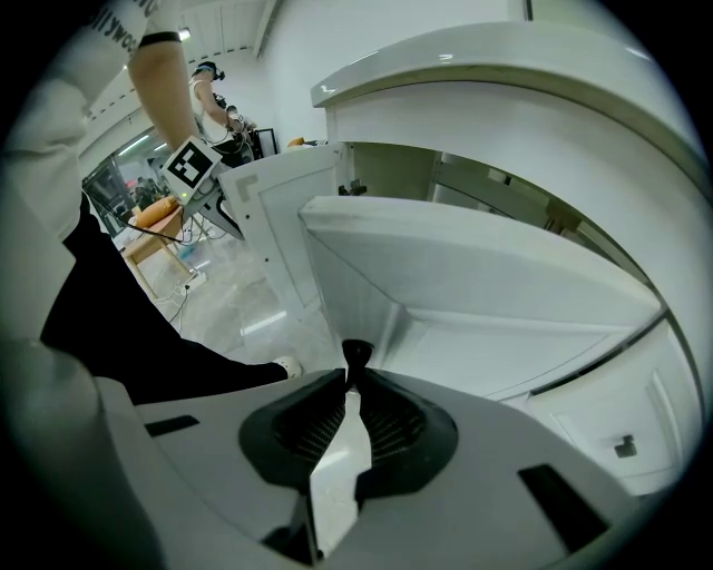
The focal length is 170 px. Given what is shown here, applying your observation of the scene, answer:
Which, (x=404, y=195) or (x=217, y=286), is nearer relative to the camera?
(x=404, y=195)

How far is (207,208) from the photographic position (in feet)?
0.743

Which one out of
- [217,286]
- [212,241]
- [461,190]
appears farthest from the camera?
[212,241]

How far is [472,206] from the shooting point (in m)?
0.515

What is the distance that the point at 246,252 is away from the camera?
4.041 feet

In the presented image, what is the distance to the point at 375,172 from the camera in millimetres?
444

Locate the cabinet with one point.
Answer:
(490, 124)

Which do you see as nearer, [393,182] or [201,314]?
[393,182]

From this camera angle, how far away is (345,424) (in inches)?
19.79

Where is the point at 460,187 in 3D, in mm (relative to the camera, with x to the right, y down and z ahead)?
(401, -364, 513)

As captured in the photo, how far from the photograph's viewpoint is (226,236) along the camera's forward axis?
1.476 m

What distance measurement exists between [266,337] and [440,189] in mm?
1019

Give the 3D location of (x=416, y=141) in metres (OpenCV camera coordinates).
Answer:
(0.088, -0.201, 0.186)

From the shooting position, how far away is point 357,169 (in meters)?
0.413

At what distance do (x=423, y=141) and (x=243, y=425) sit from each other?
0.309 meters

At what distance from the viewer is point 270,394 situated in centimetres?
6.8

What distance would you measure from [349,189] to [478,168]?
460 mm

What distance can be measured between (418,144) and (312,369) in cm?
76.3
